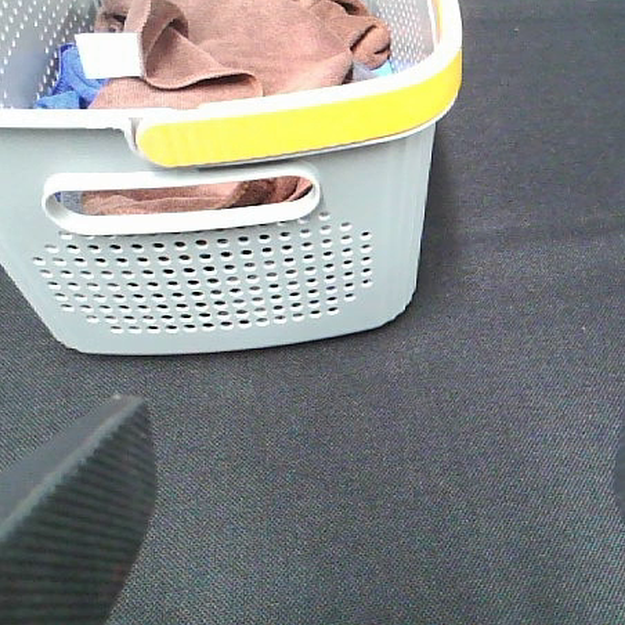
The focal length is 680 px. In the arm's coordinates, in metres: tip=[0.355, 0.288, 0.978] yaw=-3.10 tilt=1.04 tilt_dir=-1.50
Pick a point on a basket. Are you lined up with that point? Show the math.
Basket: pixel (221, 274)
Going straight down, the gripper lands: below the picture
Offset right in the picture ≈ -0.087 m
Offset up in the picture ≈ 0.166 m
Picture right, in the arm's axes = (cos(yaw), sin(yaw)) = (cos(-3.10), sin(-3.10)) = (-0.999, -0.042)
Picture up, in the arm's axes = (-sin(yaw), cos(yaw)) = (0.042, -0.999)
Move = offset right × picture right + offset up × picture up = -0.087 × (-0.999, -0.042) + 0.166 × (0.042, -0.999) = (0.094, -0.162) m
Goal = tip + move = (0.355, 0.288) + (0.094, -0.162) = (0.449, 0.126) m
Distance to move = √(0.094² + (-0.162)²) = 0.187 m
Lined up (within 0.02 m)? 0.187 ≥ 0.02, so no
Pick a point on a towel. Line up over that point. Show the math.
Towel: pixel (227, 32)
Going straight down, the gripper lands: below the picture
Offset right in the picture ≈ -0.120 m
Offset up in the picture ≈ 0.396 m
Picture right, in the arm's axes = (cos(yaw), sin(yaw)) = (cos(-3.10), sin(-3.10)) = (-0.999, -0.042)
Picture up, in the arm's axes = (-sin(yaw), cos(yaw)) = (0.042, -0.999)
Move = offset right × picture right + offset up × picture up = -0.120 × (-0.999, -0.042) + 0.396 × (0.042, -0.999) = (0.137, -0.391) m
Goal = tip + move = (0.355, 0.288) + (0.137, -0.391) = (0.492, -0.103) m
Distance to move = √(0.137² + (-0.391)²) = 0.414 m
Lined up before moving (within 0.02 m)? 0.414 ≥ 0.02, so no
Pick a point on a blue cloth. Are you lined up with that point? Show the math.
Blue cloth: pixel (68, 83)
Going straight down, the gripper lands: below the picture
Offset right in the picture ≈ -0.221 m
Offset up in the picture ≈ 0.340 m
Picture right, in the arm's axes = (cos(yaw), sin(yaw)) = (cos(-3.10), sin(-3.10)) = (-0.999, -0.042)
Picture up, in the arm's axes = (-sin(yaw), cos(yaw)) = (0.042, -0.999)
Move = offset right × picture right + offset up × picture up = -0.221 × (-0.999, -0.042) + 0.340 × (0.042, -0.999) = (0.235, -0.330) m
Goal = tip + move = (0.355, 0.288) + (0.235, -0.330) = (0.590, -0.042) m
Distance to move = √(0.235² + (-0.330)²) = 0.405 m
Lined up (within 0.02 m)? 0.405 ≥ 0.02, so no
